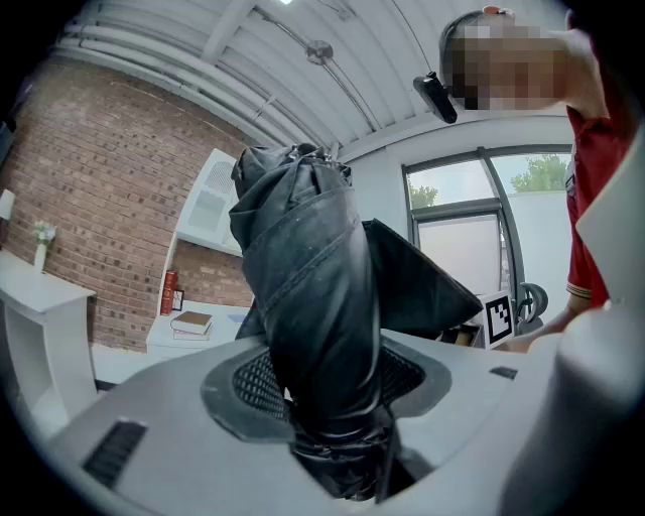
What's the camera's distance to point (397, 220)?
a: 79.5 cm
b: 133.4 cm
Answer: b
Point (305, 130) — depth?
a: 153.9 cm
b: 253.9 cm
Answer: a
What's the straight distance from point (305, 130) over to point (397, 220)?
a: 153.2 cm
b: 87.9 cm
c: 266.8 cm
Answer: a
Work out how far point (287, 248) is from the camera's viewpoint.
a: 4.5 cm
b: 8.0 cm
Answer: b
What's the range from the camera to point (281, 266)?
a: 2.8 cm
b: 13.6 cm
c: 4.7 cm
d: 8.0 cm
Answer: d
